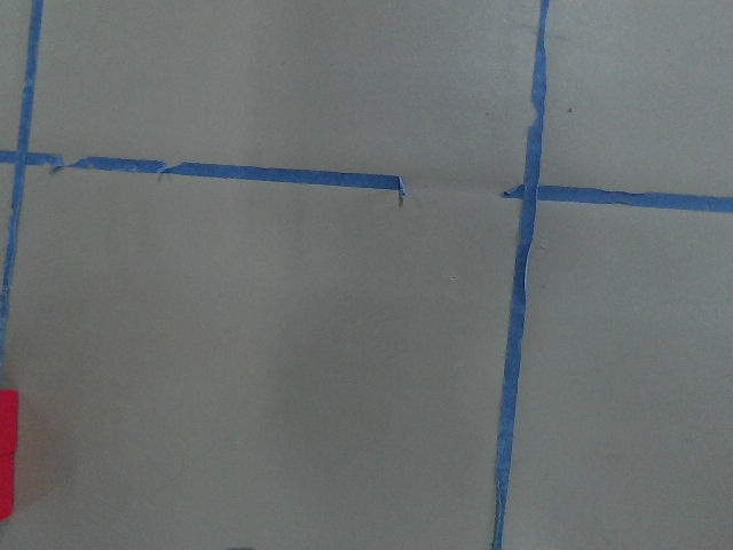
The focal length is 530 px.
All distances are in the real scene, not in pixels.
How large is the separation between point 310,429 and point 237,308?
103 millimetres

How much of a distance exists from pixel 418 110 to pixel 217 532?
0.339m

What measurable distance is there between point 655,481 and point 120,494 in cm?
38.0

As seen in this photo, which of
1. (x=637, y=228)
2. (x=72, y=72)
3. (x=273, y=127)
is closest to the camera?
(x=637, y=228)

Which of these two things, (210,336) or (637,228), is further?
(210,336)

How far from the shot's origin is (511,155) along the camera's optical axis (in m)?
0.366

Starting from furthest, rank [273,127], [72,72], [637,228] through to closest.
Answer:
[72,72] → [273,127] → [637,228]

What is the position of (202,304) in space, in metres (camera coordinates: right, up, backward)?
(-0.124, -0.023, -0.396)

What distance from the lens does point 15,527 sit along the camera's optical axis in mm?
413

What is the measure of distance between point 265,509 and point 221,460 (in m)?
0.048

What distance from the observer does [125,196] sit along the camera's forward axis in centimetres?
40.9

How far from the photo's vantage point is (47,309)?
16.36 inches

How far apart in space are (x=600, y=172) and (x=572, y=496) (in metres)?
0.217

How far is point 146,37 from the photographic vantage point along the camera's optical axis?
1.348 feet

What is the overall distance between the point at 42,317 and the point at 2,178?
119 millimetres

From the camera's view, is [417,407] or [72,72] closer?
[417,407]

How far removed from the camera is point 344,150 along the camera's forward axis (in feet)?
1.259

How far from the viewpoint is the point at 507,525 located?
35.7 centimetres

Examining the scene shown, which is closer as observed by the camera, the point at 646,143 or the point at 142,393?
the point at 646,143

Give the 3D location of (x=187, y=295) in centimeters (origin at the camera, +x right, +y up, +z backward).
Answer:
(-13.6, -1.6, -39.8)

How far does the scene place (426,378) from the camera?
369 mm

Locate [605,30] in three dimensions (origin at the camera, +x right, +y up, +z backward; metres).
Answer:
(0.161, 0.165, -0.359)

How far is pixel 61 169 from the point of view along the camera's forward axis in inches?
16.46
